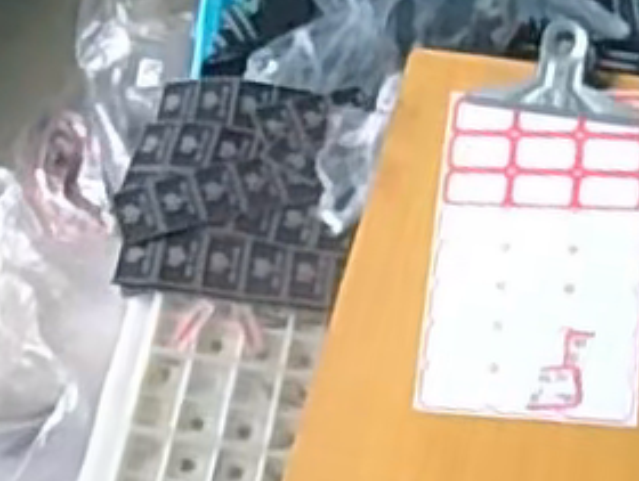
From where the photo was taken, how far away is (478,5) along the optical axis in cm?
112.3

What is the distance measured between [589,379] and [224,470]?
0.208 metres

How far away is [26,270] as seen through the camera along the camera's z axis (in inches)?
36.87

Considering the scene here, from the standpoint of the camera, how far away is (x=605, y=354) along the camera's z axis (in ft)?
2.573

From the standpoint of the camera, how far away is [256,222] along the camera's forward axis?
2.897 ft

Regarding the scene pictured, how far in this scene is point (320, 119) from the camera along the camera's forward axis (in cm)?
92.8

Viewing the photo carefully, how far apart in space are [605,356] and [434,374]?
0.093 m

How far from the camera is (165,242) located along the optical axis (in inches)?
34.39

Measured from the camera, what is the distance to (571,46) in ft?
2.784

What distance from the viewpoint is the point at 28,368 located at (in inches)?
35.38

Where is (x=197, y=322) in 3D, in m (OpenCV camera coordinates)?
(-0.073, 0.049, 0.861)

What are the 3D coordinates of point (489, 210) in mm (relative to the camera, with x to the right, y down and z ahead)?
(98, -17, 837)

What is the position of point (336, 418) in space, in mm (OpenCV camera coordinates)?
(9, 99, 804)

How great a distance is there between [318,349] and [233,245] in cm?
8.5

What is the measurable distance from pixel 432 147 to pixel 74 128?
414 millimetres

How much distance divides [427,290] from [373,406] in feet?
0.242

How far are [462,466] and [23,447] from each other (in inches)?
10.83

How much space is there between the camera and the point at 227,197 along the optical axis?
2.927 ft
